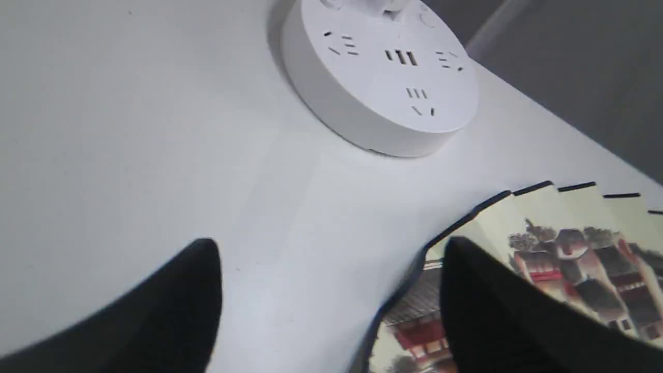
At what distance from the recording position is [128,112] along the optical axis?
234 mm

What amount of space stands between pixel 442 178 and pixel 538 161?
0.12 m

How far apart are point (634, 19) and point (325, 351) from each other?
44.33 inches

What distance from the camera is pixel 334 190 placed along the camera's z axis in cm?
27.0

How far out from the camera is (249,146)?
258 mm

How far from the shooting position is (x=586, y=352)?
66mm

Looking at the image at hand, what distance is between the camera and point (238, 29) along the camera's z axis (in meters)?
0.30

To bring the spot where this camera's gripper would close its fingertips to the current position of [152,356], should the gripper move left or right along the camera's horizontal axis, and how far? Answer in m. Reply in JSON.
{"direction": "left", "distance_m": 0.030}

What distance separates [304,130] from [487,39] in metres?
0.99

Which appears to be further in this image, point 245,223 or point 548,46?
point 548,46

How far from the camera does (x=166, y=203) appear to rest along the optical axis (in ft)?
0.72

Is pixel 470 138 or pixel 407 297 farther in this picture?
pixel 470 138

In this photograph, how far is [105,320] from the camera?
7.7 centimetres

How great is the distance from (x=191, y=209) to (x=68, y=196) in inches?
2.02

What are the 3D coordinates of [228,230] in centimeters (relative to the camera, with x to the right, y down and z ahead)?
(-4.7, 3.5, 22.6)

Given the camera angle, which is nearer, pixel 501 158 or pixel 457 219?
pixel 457 219

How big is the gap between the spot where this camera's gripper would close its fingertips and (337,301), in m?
0.12

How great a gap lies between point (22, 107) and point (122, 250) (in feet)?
0.26

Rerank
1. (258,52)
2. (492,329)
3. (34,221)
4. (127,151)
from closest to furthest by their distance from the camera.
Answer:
(492,329) < (34,221) < (127,151) < (258,52)

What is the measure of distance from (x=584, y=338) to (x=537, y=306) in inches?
0.45

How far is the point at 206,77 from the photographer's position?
0.27 metres

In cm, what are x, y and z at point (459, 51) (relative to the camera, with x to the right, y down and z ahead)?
(10.2, -8.3, 36.1)

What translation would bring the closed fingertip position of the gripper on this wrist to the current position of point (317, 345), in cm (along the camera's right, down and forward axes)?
(-0.6, 5.7, 9.5)

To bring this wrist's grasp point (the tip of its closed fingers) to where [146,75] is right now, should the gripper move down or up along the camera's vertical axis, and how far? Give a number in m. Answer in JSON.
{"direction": "up", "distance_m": 0.074}

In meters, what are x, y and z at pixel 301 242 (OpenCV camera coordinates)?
(-0.013, 0.043, 0.242)

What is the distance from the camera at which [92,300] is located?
0.605ft

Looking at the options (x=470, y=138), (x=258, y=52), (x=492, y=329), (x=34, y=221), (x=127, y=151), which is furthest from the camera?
(x=470, y=138)
